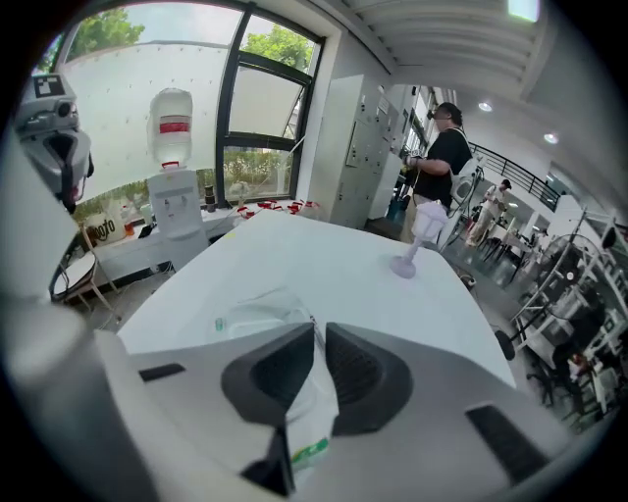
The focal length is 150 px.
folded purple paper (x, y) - Can't see any folded purple paper.
